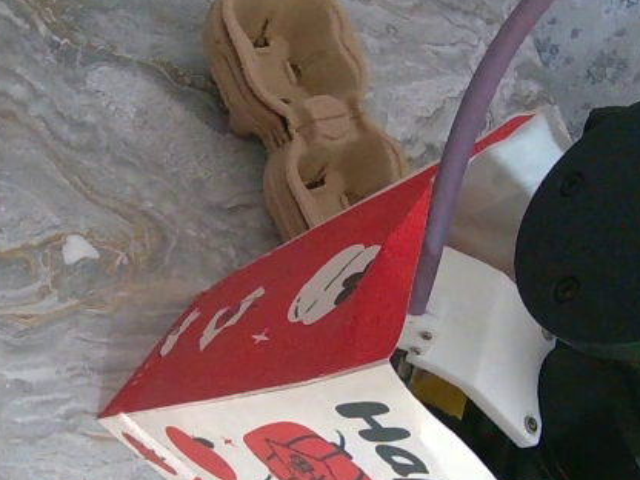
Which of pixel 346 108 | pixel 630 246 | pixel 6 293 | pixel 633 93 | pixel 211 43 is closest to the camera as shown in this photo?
pixel 630 246

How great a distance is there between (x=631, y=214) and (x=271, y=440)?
13.2 centimetres

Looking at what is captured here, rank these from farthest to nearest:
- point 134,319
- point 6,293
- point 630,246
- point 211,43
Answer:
point 211,43
point 134,319
point 6,293
point 630,246

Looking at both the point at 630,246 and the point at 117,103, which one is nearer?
the point at 630,246

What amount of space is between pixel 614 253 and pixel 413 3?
1.817 feet

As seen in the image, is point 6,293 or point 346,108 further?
point 346,108

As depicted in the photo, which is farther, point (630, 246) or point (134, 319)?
point (134, 319)

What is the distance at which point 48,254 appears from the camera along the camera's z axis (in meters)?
0.348

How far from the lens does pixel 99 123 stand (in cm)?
39.3

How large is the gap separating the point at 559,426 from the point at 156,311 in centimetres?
25.5

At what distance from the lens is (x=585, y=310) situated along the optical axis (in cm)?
12.4

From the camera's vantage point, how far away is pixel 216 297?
1.048 ft

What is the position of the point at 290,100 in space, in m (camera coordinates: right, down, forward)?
(-0.023, -0.101, 0.452)

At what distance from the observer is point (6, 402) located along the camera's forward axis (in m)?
0.312

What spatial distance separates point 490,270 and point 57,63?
31.1 cm

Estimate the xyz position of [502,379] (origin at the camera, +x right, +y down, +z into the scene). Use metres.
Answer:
(0.061, 0.047, 0.201)

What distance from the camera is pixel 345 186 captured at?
0.457m

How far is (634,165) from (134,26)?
1.258ft

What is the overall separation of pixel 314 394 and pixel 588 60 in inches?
28.99

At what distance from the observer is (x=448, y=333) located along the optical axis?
19.6 centimetres

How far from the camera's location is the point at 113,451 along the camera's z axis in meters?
0.335

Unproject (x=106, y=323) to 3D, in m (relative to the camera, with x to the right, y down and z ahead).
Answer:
(-0.129, 0.051, 0.356)

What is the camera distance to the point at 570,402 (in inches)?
7.82
